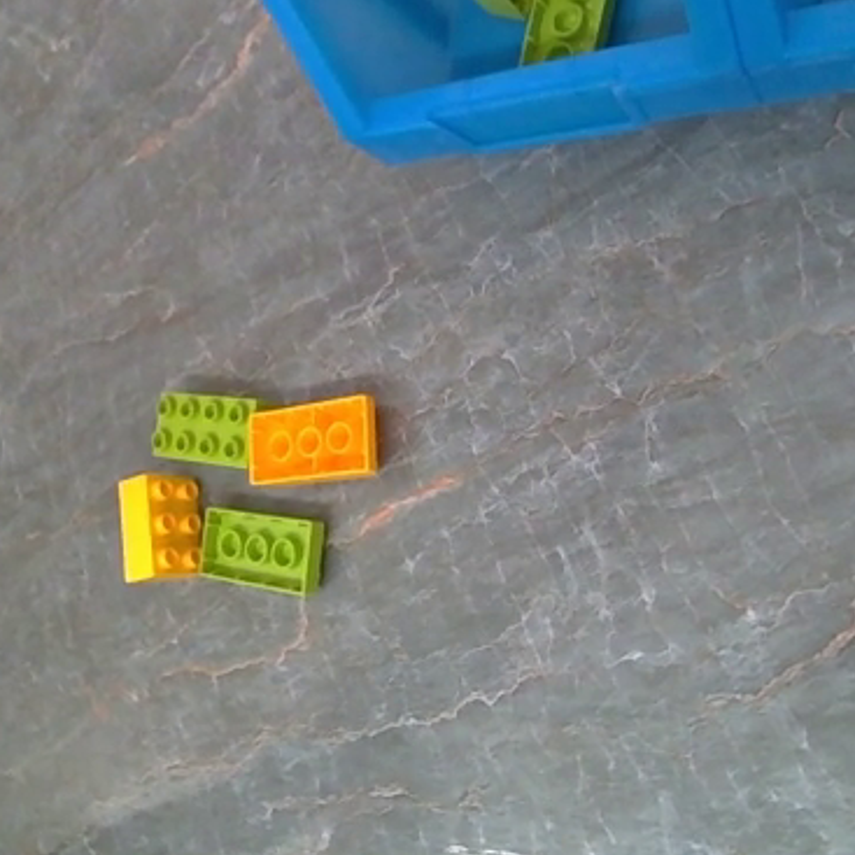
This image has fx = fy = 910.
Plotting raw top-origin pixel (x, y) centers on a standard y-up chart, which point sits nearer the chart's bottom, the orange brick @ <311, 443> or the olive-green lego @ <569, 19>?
The olive-green lego.
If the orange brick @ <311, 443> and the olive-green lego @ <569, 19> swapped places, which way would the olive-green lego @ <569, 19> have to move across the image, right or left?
Left.
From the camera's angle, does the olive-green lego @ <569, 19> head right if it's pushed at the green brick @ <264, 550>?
No.
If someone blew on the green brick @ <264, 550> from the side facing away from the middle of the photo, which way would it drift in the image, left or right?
Right.
